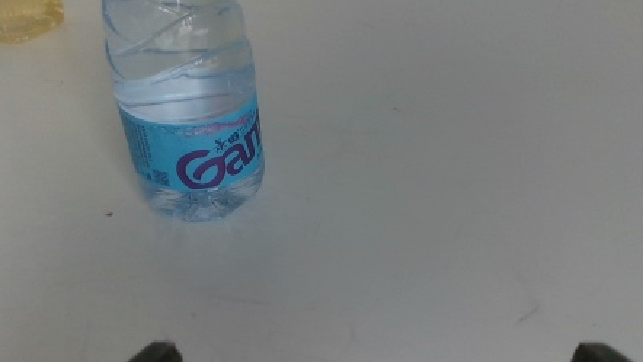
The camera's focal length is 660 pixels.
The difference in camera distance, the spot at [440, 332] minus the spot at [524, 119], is -13.9 cm.
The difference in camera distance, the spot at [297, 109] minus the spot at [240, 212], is 8.3 cm.
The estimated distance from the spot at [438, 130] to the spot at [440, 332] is 16.4 cm.
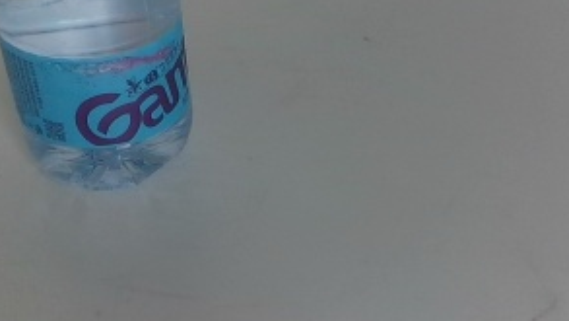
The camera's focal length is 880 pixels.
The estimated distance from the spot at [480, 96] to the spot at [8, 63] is 20.5 cm.
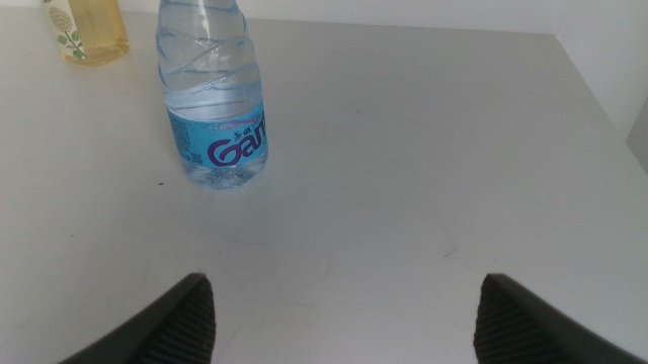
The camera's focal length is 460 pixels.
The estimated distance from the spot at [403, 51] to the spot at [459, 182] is 24.3 cm.
